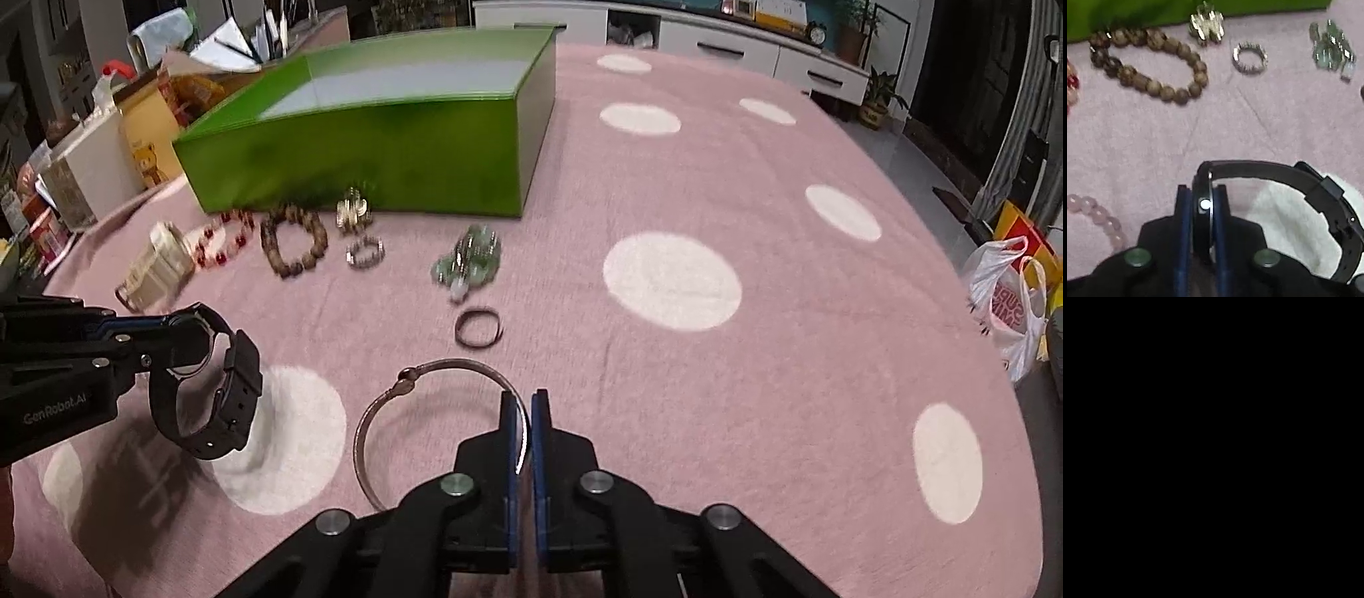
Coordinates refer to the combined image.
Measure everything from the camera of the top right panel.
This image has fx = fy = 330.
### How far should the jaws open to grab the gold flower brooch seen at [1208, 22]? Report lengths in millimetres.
Around 25 millimetres

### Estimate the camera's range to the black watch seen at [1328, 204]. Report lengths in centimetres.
Around 12.5 centimetres

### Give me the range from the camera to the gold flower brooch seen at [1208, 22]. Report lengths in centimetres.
Around 20.2 centimetres

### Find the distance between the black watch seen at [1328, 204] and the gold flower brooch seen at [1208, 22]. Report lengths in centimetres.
Around 13.1 centimetres

